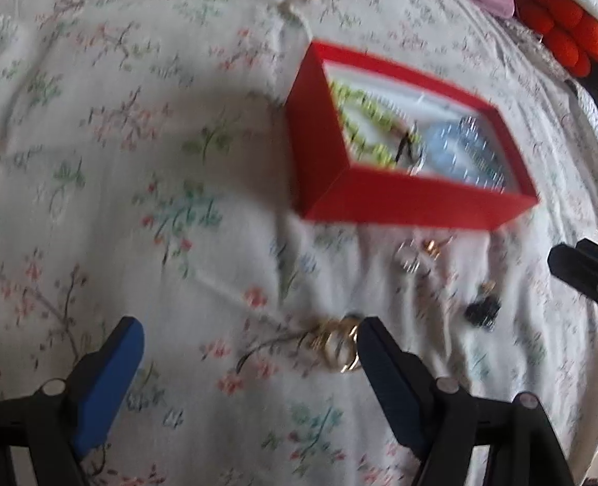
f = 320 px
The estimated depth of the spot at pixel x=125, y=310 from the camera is 13 cm.
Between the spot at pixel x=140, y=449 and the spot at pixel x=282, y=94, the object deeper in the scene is the spot at pixel x=282, y=94.
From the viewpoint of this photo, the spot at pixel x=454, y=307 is 19 cm away.
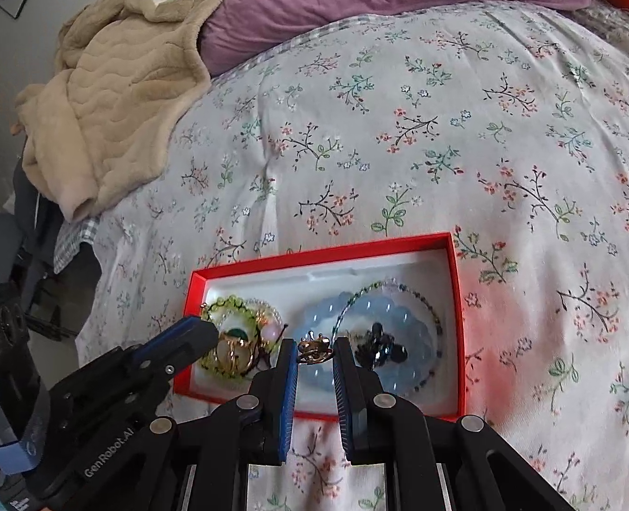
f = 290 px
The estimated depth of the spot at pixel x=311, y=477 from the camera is 15 cm.
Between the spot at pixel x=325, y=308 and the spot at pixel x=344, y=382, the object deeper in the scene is the spot at pixel x=325, y=308.
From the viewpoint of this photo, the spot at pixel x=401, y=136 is 24 cm away.
